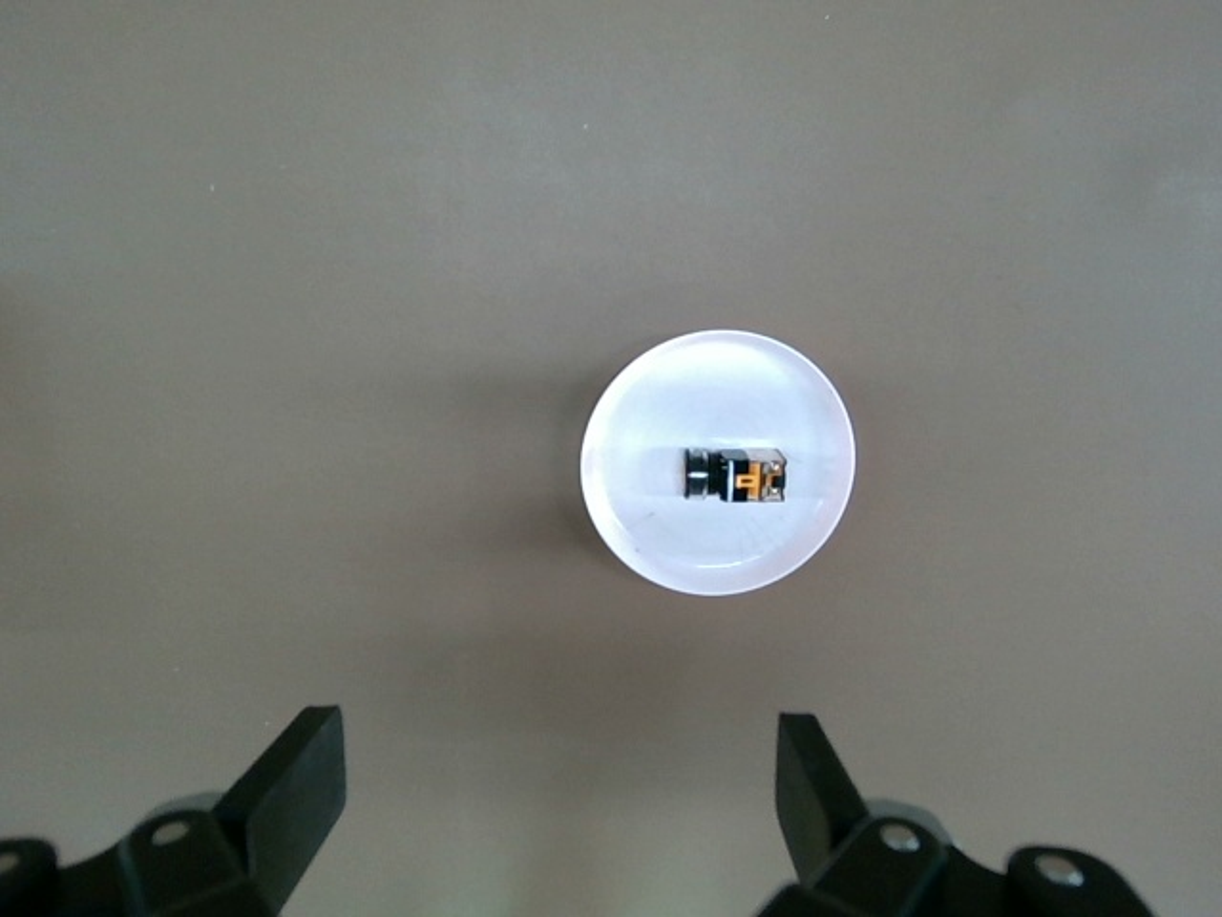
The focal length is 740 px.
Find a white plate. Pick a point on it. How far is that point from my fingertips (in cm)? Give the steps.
Where the fingertips would meet: pixel (567, 730), depth ≈ 16.4 cm
White plate: pixel (711, 390), depth ≈ 50.2 cm
Ahead = object depth − fingertip depth = 50.2 − 16.4 = 33.8 cm
Right of the fingertips ≈ 7.5 cm
Down from the fingertips ≈ -10.8 cm
Distance = √(ahead² + right² + down²) = √(33.8² + 7.5² + (-10.8)²) = 36.3 cm
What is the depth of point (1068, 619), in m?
0.546
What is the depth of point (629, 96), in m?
0.456
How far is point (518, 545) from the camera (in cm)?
52.8
